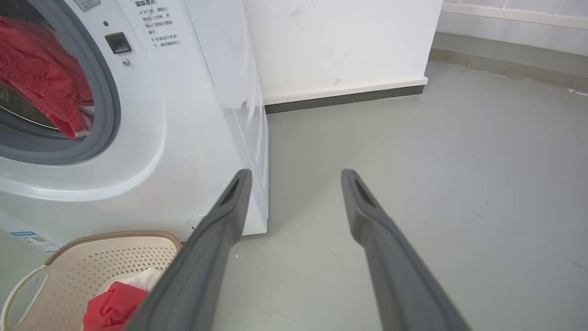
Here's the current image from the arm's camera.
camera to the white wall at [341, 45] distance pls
821 millimetres.
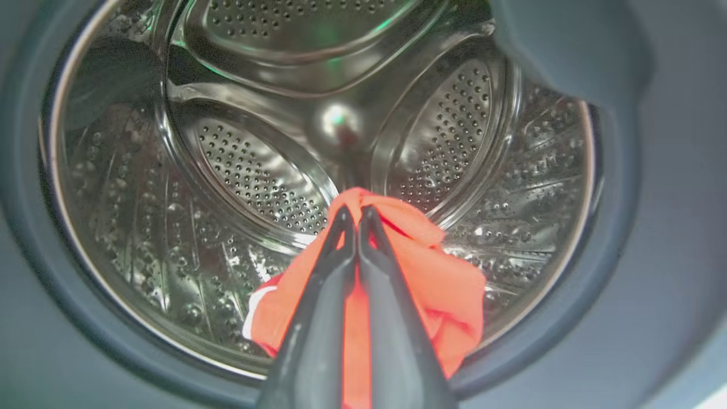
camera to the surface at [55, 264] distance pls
141 millimetres.
